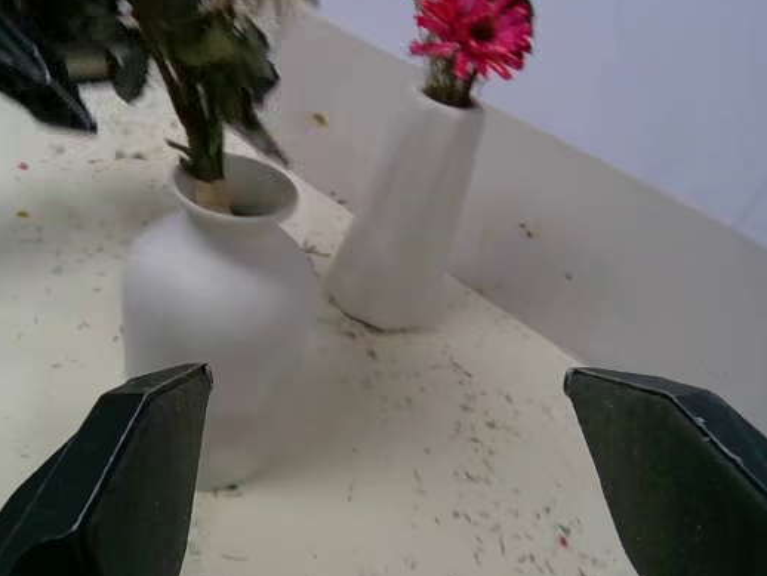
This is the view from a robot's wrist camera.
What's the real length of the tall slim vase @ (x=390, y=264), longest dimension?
14.1 cm.
